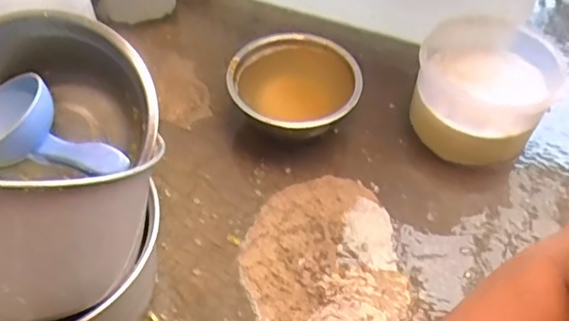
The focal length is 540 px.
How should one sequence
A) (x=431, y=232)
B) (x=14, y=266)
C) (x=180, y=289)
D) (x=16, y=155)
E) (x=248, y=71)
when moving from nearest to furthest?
(x=14, y=266), (x=16, y=155), (x=180, y=289), (x=431, y=232), (x=248, y=71)

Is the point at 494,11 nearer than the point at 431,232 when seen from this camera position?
No

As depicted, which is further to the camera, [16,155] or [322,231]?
[322,231]

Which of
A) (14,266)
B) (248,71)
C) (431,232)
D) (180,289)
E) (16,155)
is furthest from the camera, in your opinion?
(248,71)

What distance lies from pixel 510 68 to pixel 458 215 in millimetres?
216

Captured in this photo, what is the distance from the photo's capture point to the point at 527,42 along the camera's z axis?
2.236 feet

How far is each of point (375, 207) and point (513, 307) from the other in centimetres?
37.7

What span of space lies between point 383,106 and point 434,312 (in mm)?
292

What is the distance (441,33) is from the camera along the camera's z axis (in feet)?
2.790

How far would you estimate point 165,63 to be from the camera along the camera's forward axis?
80.2cm

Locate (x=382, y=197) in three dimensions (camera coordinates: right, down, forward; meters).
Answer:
(0.122, 0.046, 0.675)

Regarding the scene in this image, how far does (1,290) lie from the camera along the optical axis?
38.9cm

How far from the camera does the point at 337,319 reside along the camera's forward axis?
1.910 feet

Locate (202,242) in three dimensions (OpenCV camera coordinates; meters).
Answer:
(-0.095, 0.095, 0.629)

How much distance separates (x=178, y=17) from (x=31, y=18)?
1.224 ft

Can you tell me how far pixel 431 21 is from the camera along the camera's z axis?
0.817m

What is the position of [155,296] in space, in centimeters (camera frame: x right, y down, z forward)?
(-13.9, 14.7, 58.3)

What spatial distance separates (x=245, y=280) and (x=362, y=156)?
0.220 metres

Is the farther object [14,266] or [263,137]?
[263,137]

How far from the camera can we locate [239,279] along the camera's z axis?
1.977 ft

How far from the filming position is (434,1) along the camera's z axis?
0.736m

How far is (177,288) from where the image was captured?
592 mm

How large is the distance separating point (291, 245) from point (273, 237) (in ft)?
0.077
